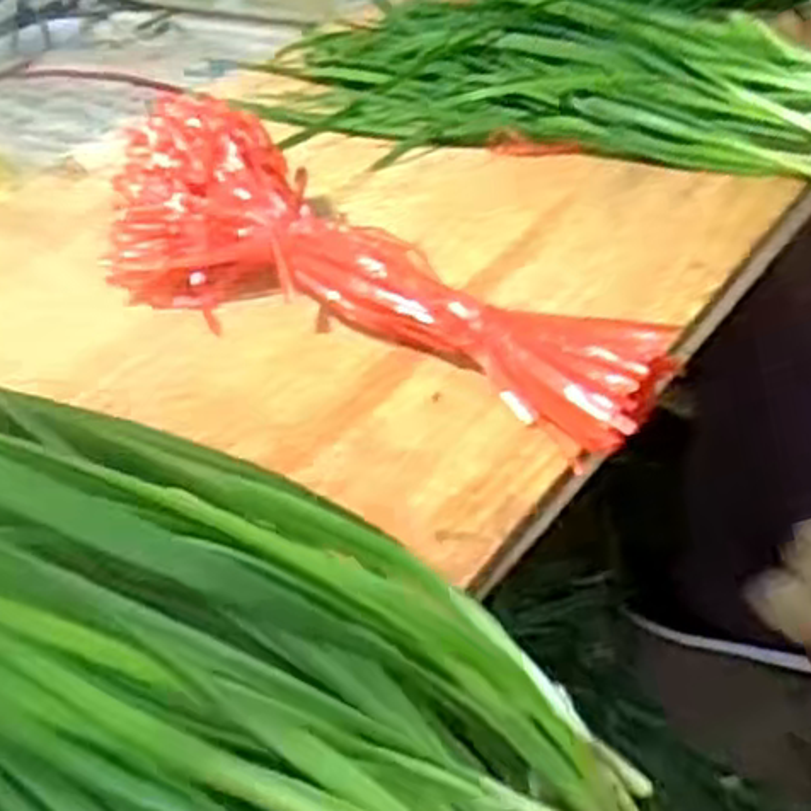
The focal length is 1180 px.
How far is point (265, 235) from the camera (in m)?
0.54
